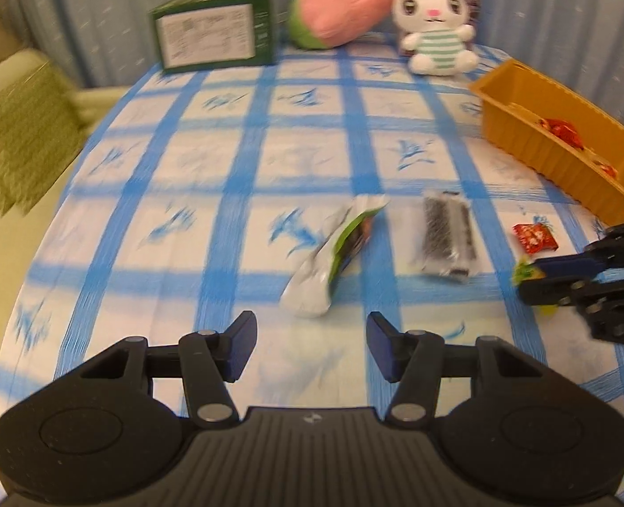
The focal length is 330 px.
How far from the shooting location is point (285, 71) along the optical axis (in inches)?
18.15

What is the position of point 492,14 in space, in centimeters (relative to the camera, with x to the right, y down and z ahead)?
(45.4, -58.8, 57.3)

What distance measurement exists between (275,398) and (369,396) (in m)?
0.060

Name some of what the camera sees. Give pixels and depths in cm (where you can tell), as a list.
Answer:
- white bunny plush [438, 29]: 40.0 cm
- green box [215, 32]: 42.3 cm
- pink-and-green plush [343, 10]: 44.6 cm
- red candy [535, 236]: 25.2 cm
- green sofa [11, 134]
- green-and-white snack packet [333, 259]: 21.5 cm

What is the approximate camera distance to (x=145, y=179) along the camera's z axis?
31.8 centimetres

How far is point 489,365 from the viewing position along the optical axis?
7.4 centimetres

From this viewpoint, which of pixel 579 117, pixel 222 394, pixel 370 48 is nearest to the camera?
pixel 222 394

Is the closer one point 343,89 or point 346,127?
point 346,127

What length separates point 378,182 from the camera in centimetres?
31.2

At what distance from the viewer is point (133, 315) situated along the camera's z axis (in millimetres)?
228

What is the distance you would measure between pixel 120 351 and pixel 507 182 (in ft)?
1.229

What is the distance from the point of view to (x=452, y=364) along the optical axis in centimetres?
8.5

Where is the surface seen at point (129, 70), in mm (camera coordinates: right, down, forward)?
(-665, -652, 930)

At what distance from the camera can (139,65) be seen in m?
0.911

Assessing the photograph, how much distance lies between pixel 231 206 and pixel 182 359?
225 millimetres

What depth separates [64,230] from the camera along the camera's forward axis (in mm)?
276

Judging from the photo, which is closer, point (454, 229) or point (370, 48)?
point (454, 229)

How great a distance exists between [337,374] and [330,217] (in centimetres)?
13.5
